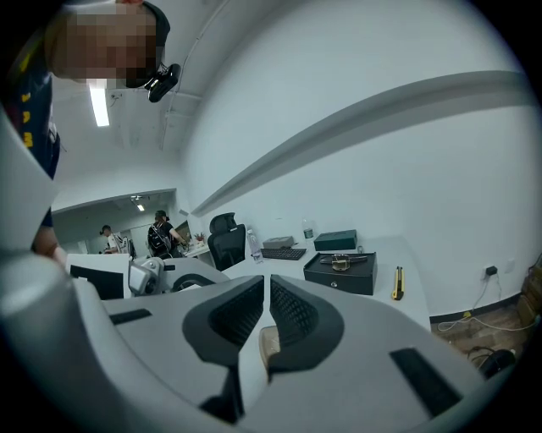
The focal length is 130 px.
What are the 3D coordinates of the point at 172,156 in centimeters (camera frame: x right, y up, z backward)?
(-232.9, 135.6, -251.9)

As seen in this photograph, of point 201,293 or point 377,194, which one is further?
point 377,194

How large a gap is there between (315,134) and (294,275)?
836 millimetres

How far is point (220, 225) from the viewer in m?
1.124

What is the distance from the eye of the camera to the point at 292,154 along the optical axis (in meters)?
0.903

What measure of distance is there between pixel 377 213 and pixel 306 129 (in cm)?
63.4

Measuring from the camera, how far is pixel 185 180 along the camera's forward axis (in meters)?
2.480

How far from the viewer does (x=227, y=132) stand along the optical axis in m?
1.178

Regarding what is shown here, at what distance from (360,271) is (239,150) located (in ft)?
3.950

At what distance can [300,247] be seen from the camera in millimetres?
906

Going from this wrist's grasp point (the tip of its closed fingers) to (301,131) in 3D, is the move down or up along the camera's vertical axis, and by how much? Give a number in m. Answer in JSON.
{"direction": "up", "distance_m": 0.533}

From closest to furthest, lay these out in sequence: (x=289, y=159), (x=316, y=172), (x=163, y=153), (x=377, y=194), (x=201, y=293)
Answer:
(x=201, y=293)
(x=377, y=194)
(x=316, y=172)
(x=289, y=159)
(x=163, y=153)

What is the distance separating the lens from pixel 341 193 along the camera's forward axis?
28.87 inches

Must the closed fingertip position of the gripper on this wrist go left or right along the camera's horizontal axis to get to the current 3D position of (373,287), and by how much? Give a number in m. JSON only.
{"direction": "right", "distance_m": 0.304}

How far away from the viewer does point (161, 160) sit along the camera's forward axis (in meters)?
2.315

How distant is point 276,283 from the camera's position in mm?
94

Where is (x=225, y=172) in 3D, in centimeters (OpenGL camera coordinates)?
(-46.4, 43.0, -130.1)

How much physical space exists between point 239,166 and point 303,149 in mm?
594

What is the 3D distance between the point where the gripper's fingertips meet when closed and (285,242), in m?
0.901

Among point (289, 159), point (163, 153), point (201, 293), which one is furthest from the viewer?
point (163, 153)

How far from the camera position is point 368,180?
61.0 centimetres

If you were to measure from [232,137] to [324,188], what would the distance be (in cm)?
98.6

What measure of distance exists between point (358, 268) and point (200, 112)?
8.368ft

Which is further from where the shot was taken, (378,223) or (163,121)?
(163,121)

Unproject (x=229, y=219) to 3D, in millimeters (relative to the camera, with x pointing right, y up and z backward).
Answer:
(-384, -70, -1200)

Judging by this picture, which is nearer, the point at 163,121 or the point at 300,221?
the point at 300,221

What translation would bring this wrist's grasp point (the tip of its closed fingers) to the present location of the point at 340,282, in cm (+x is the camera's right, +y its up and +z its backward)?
(23.4, -17.2, -24.0)
